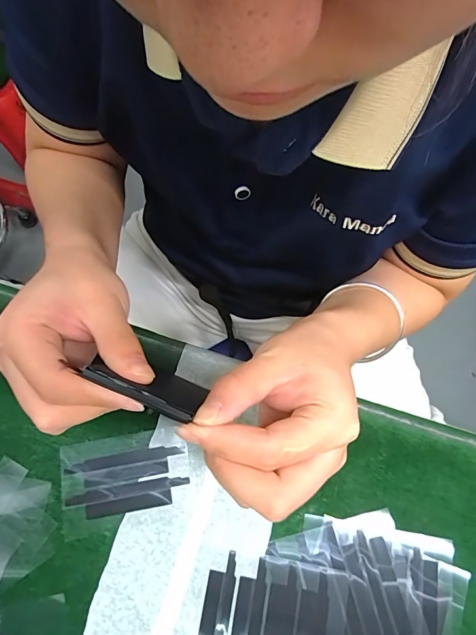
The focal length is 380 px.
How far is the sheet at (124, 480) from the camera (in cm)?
24.9
